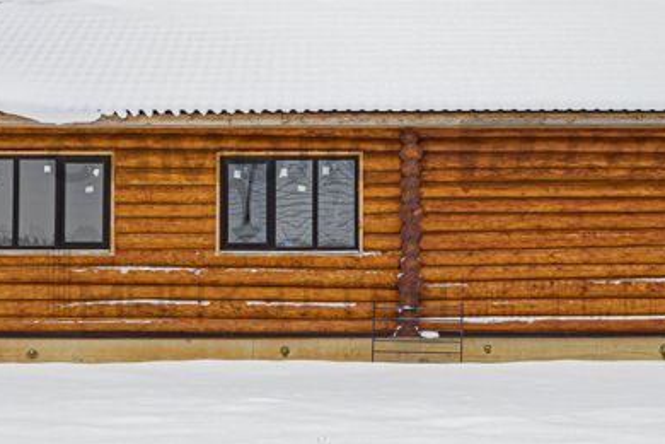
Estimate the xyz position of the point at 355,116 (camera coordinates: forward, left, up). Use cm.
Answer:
(1103, -29, 130)

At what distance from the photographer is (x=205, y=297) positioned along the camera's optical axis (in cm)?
1161

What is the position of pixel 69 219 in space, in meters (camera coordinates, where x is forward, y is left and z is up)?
(11.77, 3.41, 0.04)

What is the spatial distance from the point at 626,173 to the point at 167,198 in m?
5.96

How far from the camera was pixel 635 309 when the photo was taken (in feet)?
37.7

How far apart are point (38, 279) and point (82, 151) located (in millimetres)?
1739

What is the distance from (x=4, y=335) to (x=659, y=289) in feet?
27.9

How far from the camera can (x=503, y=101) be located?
1100 cm

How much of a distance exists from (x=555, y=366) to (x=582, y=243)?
165 cm

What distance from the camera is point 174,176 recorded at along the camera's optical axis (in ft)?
38.1

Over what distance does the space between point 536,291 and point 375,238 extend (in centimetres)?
220

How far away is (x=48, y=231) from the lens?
38.7ft

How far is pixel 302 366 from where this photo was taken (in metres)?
11.1

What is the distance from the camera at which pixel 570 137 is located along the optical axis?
11425 millimetres

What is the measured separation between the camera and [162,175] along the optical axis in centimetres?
1163

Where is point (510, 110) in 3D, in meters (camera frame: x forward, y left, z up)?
(10.82, -2.18, 1.37)

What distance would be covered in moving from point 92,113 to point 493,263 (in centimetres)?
539

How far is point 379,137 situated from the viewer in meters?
11.6
